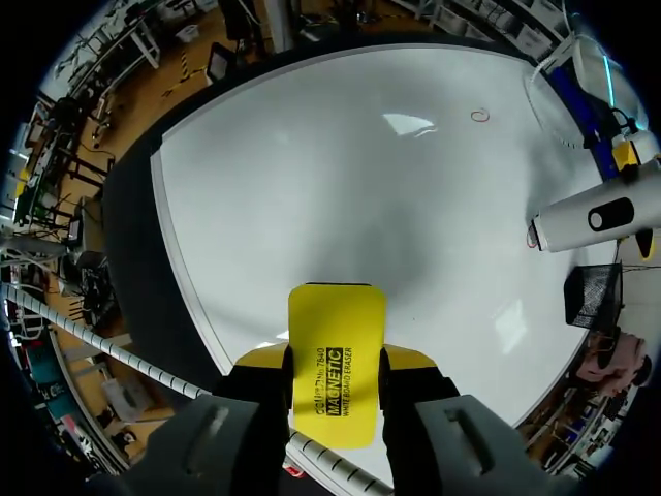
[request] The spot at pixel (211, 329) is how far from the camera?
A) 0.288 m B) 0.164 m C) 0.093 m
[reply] B
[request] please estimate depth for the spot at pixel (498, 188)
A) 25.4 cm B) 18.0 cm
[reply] B
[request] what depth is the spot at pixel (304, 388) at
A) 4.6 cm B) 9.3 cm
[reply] B
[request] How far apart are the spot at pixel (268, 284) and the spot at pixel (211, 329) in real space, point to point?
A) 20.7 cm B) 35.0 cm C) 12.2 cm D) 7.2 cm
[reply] D
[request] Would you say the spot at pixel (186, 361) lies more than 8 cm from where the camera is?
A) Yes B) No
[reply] A
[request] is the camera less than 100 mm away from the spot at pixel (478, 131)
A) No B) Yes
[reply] A
